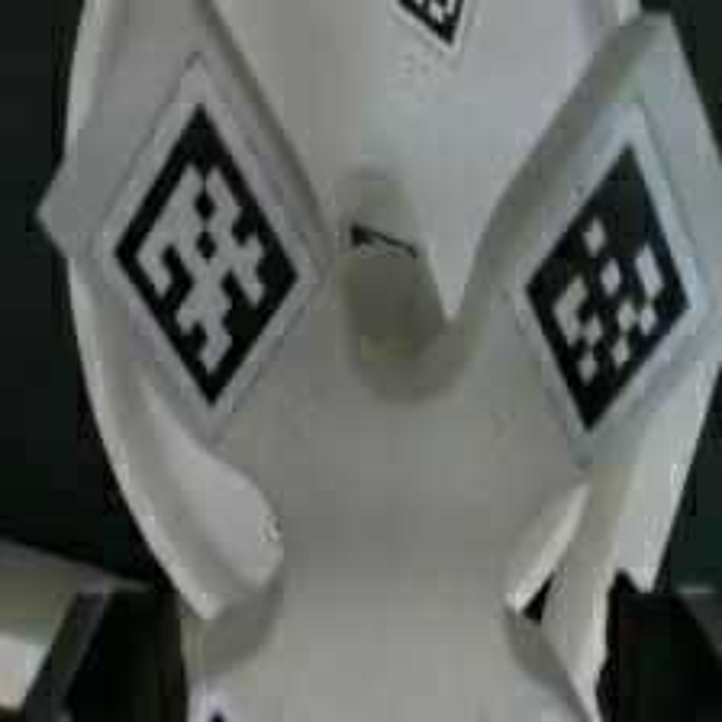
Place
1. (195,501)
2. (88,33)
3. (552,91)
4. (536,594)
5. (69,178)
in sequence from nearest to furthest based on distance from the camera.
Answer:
(69,178)
(88,33)
(552,91)
(195,501)
(536,594)

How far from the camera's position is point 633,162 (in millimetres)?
77

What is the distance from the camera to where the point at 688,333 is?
0.084 metres

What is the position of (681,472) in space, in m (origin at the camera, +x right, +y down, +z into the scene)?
(0.114, 0.024, 0.184)

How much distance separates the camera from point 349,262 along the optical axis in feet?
0.426

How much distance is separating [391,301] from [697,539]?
7.44 inches

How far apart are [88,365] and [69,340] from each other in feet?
0.088

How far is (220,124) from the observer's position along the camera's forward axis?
75 mm

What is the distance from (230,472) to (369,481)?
0.130 m

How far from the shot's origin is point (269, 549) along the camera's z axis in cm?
21.3

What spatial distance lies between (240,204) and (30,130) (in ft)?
0.476

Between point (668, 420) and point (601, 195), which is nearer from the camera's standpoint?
point (601, 195)

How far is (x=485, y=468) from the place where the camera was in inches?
3.46

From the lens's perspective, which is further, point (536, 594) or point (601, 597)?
point (536, 594)

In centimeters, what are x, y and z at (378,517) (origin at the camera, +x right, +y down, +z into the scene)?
(0.2, 1.6, 8.9)

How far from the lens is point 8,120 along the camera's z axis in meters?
0.178

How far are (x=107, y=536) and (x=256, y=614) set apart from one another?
150 mm

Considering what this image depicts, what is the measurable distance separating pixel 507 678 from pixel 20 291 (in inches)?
7.42

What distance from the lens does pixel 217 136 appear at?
0.076m

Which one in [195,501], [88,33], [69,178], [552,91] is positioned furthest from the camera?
[195,501]

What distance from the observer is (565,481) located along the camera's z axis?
89mm

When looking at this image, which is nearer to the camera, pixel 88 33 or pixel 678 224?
pixel 678 224

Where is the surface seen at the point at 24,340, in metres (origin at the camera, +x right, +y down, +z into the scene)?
(-0.131, -0.003, 0.195)
